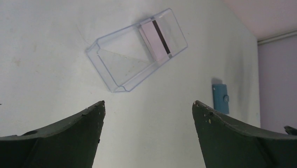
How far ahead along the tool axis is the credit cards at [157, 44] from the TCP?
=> 220 millimetres or so.
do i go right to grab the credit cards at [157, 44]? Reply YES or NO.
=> YES
